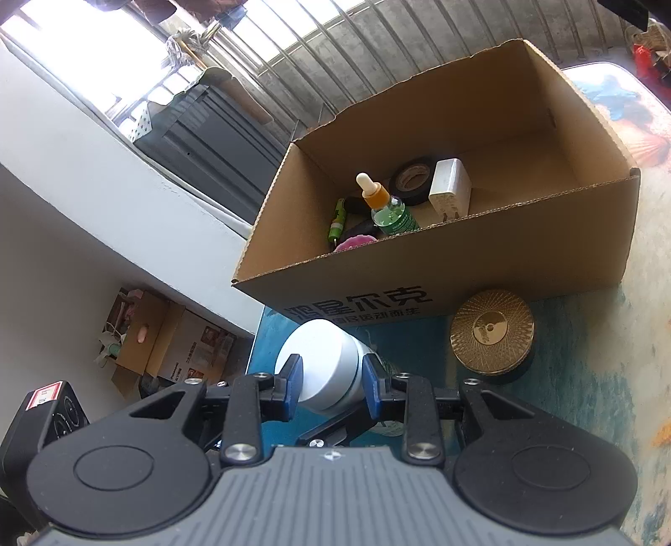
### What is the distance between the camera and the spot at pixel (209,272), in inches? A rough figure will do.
37 in.

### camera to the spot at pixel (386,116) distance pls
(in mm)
299 mm.

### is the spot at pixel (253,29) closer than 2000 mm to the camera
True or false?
True.

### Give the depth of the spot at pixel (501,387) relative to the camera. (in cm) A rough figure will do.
19 cm.

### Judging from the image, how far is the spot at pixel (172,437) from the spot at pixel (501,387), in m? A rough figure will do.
0.20 m.

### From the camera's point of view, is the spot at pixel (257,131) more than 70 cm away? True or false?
True.

